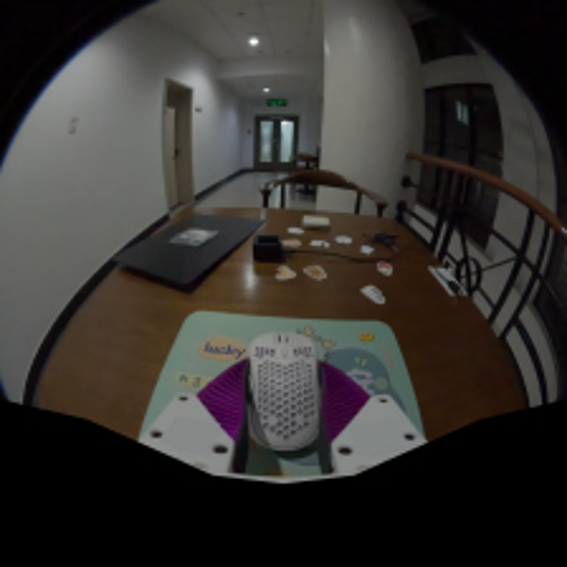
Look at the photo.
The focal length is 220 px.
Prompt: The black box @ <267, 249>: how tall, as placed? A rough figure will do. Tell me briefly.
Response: It stands 3 cm high.

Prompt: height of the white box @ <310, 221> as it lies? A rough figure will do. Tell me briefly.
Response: It stands 2 cm high.

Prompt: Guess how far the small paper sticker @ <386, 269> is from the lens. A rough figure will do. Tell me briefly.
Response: Somewhere near 39 cm.

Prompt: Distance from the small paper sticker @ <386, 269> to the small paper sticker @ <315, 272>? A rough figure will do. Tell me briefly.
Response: ~14 cm

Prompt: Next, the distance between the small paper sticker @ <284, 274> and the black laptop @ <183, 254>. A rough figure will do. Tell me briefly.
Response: Estimated: 19 cm.

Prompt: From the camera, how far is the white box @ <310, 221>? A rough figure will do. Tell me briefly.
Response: Roughly 53 cm.

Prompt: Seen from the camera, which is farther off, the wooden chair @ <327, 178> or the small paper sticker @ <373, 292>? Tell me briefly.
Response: The wooden chair.

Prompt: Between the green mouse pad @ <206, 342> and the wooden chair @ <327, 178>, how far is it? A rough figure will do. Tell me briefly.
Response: Straight line: 125 cm.

